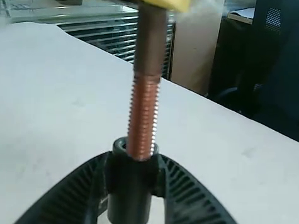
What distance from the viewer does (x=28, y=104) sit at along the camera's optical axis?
395 millimetres

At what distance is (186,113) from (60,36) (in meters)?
0.390

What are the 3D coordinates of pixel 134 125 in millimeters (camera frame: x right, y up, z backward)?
(-6, -5, -112)

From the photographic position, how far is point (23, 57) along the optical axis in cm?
52.6

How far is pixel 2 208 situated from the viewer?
24.4 cm

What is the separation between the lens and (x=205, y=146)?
1.292 ft

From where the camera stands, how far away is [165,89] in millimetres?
528

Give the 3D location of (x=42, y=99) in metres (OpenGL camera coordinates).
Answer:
(-0.155, 0.018, -0.411)

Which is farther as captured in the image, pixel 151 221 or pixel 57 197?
pixel 151 221

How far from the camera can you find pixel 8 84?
435 mm

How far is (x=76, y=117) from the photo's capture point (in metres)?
0.386

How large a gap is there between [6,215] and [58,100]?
0.208 metres

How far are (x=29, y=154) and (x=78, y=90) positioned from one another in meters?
0.172

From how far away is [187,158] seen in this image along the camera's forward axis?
36.2cm

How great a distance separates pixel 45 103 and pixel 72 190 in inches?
13.00

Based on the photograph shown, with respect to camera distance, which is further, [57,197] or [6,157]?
[6,157]

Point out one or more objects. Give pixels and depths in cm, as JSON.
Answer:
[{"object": "black sleeve", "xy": [129, 200], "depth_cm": 12.3}]

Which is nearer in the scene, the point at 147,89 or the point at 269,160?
the point at 147,89
